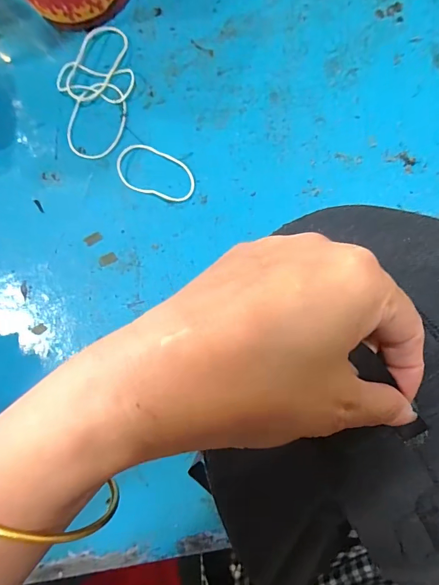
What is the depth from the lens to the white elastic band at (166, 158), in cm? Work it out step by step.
Edges: (116, 161), (195, 188)
Actual size parallel to the image plane ≈ 6.4 cm
Size in the image = √((195 − 116)² + (188 − 161)²) = 83 px
Focal length ≈ 390 px
Distance from the camera = focal length × actual size ÷ size in the image = 390 × 6.4 ÷ 83 = 30.1 cm
